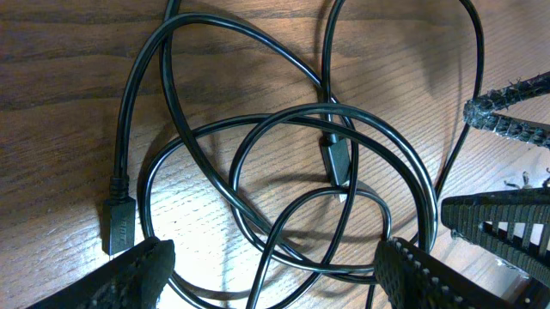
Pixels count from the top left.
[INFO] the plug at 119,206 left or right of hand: left
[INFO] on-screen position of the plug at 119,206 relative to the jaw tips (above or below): above
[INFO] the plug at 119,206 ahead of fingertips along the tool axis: 1.7 cm
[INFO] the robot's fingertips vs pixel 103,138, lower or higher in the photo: lower
